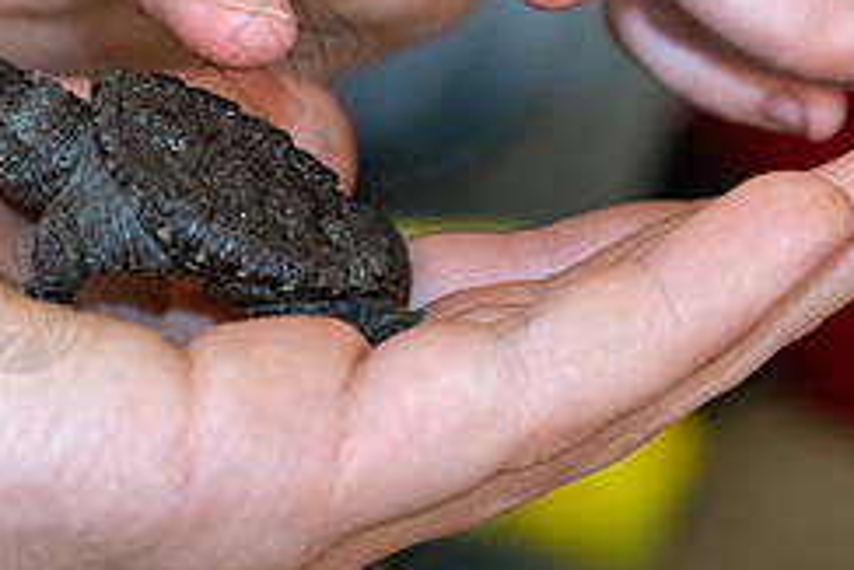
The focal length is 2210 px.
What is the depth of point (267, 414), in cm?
19.4
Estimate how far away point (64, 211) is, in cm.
23.6
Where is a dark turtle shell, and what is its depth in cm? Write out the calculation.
Position in the image: (239, 197)
Edge pixels: (92, 103), (404, 298)
Size in pixels = sqrt((404 - 92)**2 + (298 - 103)**2) = 368 px
Real size ~ 3.9 cm
Distance from the camera = focal length * real size / size in pixels = 2210 * 3.9 / 368 = 23.4 cm
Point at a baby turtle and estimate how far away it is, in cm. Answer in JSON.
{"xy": [176, 194], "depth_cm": 23.2}
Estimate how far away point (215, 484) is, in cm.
19.1
